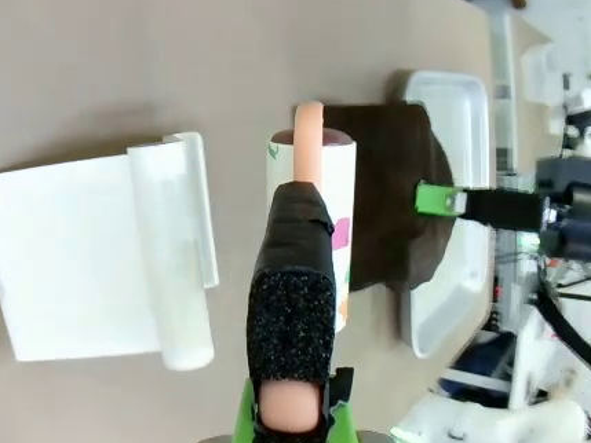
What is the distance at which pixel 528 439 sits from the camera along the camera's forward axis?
2.583 feet

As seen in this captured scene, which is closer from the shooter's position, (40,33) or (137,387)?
(40,33)

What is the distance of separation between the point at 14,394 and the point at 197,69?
9.39 inches

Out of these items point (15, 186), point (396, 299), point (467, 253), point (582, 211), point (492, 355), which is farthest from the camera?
point (492, 355)

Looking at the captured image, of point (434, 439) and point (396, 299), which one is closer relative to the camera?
point (396, 299)

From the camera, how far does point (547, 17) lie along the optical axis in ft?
10.129

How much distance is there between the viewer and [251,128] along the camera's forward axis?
1.228ft

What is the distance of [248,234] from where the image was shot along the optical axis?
381 mm

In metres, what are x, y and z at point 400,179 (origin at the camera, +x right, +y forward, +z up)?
(0.087, 0.409, 0.035)

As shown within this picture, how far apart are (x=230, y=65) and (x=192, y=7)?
53 millimetres

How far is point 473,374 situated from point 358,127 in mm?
2255

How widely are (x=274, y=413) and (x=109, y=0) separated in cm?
26.2

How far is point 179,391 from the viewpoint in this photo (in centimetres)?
33.7

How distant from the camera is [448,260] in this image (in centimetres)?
73.3

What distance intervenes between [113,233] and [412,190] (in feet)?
0.860

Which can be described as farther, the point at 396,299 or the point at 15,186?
the point at 396,299

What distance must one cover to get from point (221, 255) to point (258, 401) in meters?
0.259

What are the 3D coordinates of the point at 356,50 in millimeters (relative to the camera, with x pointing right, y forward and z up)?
(63, 484, 173)

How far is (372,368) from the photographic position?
0.571 m

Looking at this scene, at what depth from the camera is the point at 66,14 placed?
0.809 feet

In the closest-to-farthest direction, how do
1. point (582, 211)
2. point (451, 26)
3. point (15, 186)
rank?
point (15, 186) → point (582, 211) → point (451, 26)

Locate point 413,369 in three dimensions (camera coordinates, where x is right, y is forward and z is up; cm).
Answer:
(17.0, 67.2, -20.6)

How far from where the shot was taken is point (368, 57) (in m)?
0.504
